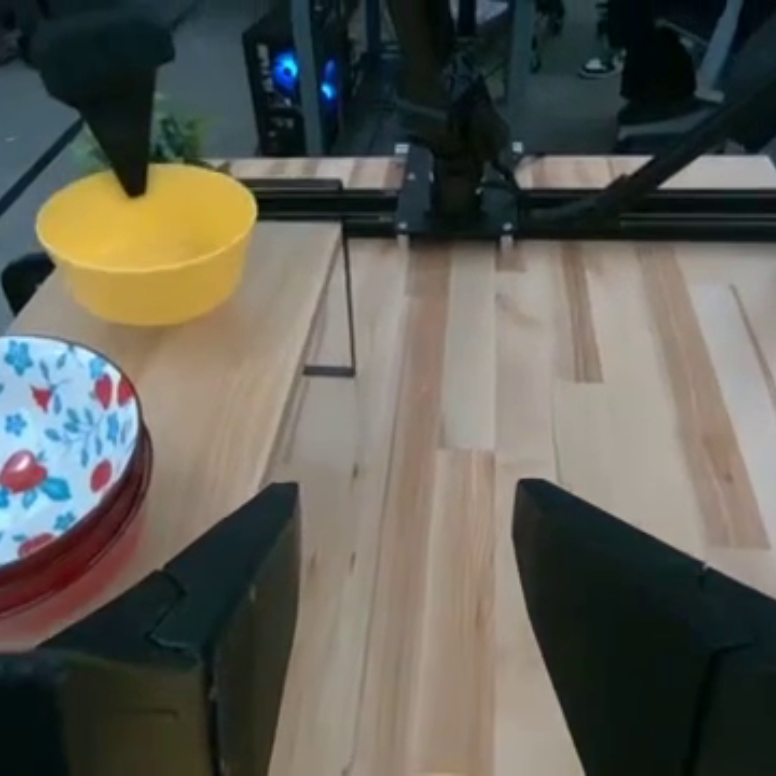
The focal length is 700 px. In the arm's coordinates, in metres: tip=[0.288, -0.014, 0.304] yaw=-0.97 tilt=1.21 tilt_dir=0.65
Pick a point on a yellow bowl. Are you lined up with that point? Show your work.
Yellow bowl: pixel (195, 225)
Spot straight below the gripper: below the picture
Gap right in the picture: about -0.121 m
Gap up in the picture: about 0.328 m
Picture right, in the arm's axes = (cos(yaw), sin(yaw)) = (cos(-0.97), sin(-0.97)) = (0.565, -0.825)
Picture up, in the arm's axes = (-sin(yaw), cos(yaw)) = (0.825, 0.565)
Move = gap right * picture right + gap up * picture up = -0.121 * (0.565, -0.825) + 0.328 * (0.825, 0.565) = (0.202, 0.285) m
New position = tip + move = (0.288, -0.014) + (0.202, 0.285) = (0.490, 0.271) m
Distance to move = sqrt(0.202^2 + 0.285^2) = 0.349 m
Lined up (within 0.02 m)? 0.349 >= 0.02, so no
